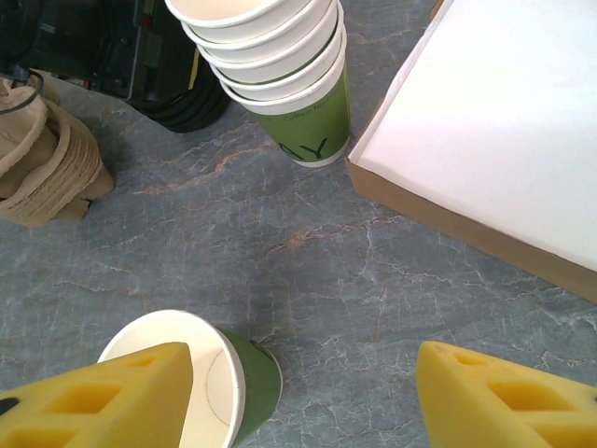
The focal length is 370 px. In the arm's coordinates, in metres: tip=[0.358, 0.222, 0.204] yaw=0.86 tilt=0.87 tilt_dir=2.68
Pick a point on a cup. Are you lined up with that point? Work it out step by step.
Cup: at (230, 21)
Where the gripper would land, going straight down: (377, 363)
Offset right in the picture: about -0.037 m
Offset up in the picture: about 0.145 m
Picture right, in the arm's axes = (cos(yaw), sin(yaw)) = (cos(0.86), sin(0.86)) = (0.652, 0.758)
Picture up, in the arm's axes = (-sin(yaw), cos(yaw)) = (-0.758, 0.652)
Move = offset right * picture right + offset up * picture up = -0.037 * (0.652, 0.758) + 0.145 * (-0.758, 0.652) = (-0.134, 0.066) m
New position = tip + move = (0.358, 0.222) + (-0.134, 0.066) = (0.224, 0.288) m
Distance to move = sqrt((-0.134)^2 + 0.066^2) = 0.149 m
Lined up (within 0.02 m)? 0.149 >= 0.02, so no
